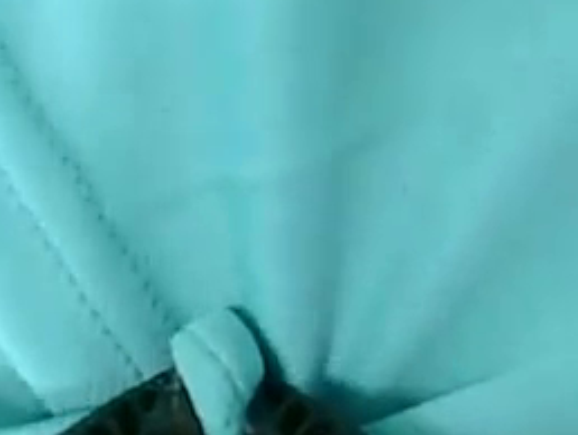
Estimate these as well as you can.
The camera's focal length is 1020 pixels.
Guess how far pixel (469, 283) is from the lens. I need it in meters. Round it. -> ~0.12 meters
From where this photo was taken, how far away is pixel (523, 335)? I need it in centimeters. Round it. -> ~12 centimeters
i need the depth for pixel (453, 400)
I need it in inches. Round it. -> ~5 inches
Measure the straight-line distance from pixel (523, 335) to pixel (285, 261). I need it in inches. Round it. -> ~1 inch
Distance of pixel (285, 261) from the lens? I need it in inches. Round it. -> ~5 inches
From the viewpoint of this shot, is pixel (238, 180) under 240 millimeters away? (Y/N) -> Y
